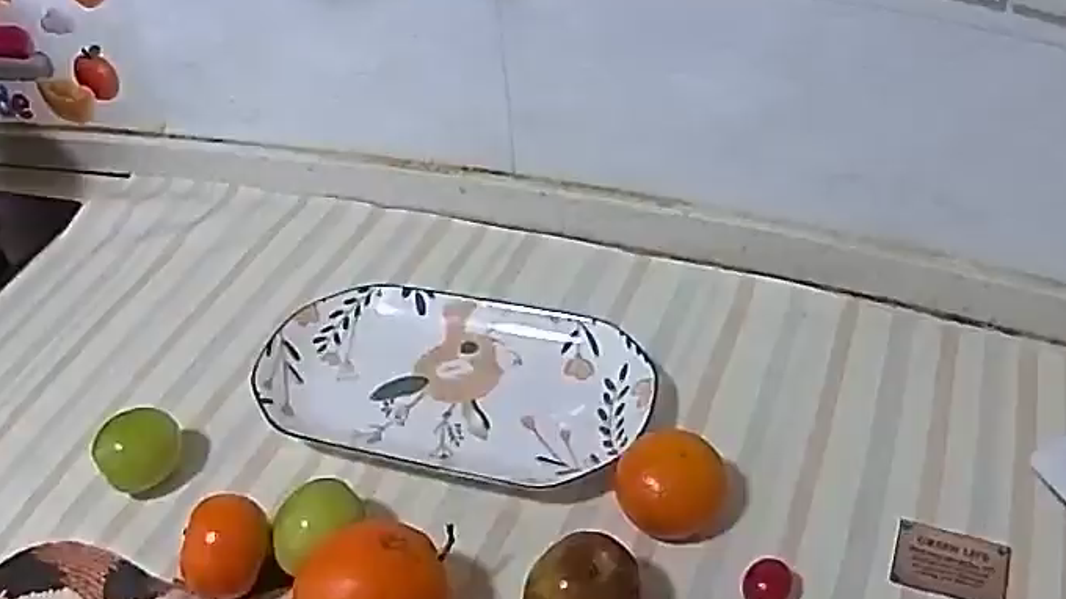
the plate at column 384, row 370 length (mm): 283
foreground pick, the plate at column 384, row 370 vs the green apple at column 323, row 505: green apple
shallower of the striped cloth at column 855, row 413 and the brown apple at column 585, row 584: brown apple
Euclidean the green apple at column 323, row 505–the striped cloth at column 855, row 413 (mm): 360
